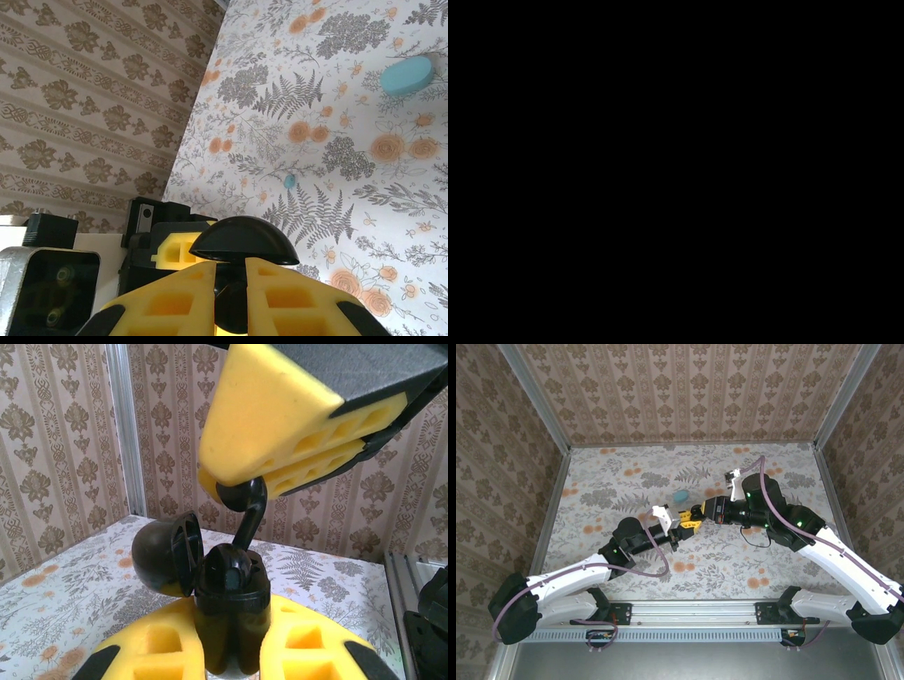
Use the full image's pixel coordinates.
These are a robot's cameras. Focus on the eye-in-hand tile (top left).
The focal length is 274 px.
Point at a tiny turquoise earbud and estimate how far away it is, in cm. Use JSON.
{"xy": [290, 181], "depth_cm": 46.5}
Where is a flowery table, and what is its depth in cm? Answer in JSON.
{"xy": [350, 210], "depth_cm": 38.3}
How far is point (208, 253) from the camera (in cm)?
11.1
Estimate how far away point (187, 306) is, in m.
0.072
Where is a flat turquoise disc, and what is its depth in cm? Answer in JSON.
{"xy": [407, 74], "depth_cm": 35.5}
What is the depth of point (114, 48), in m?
0.662
